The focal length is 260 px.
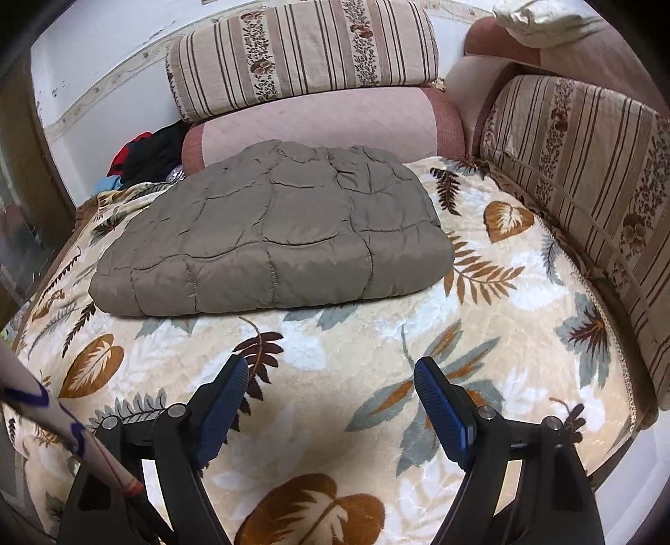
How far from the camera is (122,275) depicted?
262 mm

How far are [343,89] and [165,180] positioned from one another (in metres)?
0.595

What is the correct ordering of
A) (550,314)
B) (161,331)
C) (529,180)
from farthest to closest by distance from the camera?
(529,180), (161,331), (550,314)

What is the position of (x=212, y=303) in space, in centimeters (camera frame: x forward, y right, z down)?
(27.6, -13.8, 1.6)

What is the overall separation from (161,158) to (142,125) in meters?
0.294

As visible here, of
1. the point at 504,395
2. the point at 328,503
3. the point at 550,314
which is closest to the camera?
the point at 328,503

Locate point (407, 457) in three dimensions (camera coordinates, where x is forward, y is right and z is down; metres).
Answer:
(0.182, 0.067, 0.146)

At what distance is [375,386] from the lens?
234mm

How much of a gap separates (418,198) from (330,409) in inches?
10.29

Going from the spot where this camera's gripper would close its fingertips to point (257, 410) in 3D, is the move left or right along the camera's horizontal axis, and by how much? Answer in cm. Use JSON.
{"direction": "left", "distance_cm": 7.2}

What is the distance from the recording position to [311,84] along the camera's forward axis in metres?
0.518

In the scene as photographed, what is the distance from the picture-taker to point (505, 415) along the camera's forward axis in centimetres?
18.2

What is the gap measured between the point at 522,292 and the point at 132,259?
52.7 cm

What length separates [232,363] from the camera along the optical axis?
0.350ft

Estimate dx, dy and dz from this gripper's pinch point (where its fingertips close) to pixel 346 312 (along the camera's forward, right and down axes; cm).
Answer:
(17.2, 1.7, -0.9)

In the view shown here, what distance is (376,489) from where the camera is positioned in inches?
6.58

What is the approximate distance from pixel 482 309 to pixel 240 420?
0.956 ft

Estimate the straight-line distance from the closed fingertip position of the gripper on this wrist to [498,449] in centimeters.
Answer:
9.0

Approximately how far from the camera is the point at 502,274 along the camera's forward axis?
302mm

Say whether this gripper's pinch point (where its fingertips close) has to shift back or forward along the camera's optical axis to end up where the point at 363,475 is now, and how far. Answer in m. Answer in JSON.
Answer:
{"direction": "forward", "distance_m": 0.047}

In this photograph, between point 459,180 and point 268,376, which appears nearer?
point 268,376

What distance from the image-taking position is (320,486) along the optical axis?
17.2 cm

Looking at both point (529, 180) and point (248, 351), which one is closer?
point (248, 351)

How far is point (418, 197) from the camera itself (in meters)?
0.296

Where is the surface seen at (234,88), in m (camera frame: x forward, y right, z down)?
(0.489, -0.254, -0.530)

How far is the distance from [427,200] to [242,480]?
373mm

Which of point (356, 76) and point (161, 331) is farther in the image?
point (356, 76)
